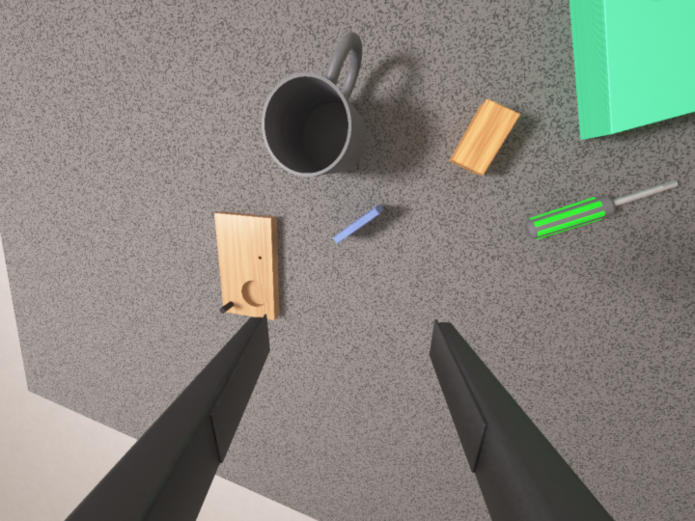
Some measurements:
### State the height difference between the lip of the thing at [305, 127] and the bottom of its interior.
Approx. 8.0 cm

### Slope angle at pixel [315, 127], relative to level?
Approx. 0 degrees

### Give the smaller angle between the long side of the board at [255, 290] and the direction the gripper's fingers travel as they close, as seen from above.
Approx. 88 degrees

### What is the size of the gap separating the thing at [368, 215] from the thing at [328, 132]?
Approx. 4.7 cm

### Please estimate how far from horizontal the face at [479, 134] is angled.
Approx. 0 degrees

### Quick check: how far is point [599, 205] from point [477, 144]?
Approx. 11.9 cm

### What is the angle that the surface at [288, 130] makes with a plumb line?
Approx. 1 degree

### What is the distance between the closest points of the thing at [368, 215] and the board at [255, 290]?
Approx. 7.9 cm

